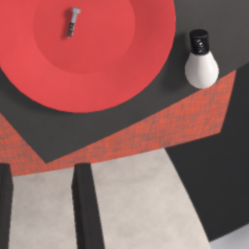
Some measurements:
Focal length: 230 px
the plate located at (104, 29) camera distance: 9.9 in
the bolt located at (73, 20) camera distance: 8.8 in
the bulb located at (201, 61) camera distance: 11.1 in
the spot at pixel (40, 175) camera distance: 27.7 in
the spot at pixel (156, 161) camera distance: 29.9 in
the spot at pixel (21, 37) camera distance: 8.6 in
